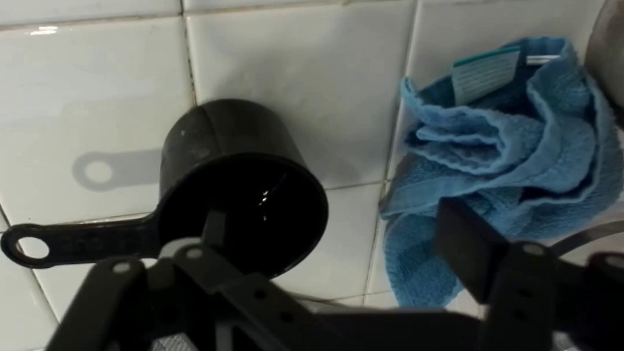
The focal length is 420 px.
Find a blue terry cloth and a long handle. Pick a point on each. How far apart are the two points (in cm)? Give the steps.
Blue terry cloth: pixel (512, 142), depth ≈ 17.7 cm
Long handle: pixel (81, 243), depth ≈ 17.3 cm
Gap across the image ≈ 18.3 cm
Depth gap = 17.7 - 17.3 = 0.4 cm
Distance = sqrt(gap across the image^2 + depth gap^2) = sqrt(18.3^2 + 0.4^2) = 18.3 cm
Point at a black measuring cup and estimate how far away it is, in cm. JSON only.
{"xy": [240, 188], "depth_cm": 20.4}
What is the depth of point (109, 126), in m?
0.21
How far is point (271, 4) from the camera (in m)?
0.19
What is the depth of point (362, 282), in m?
0.32
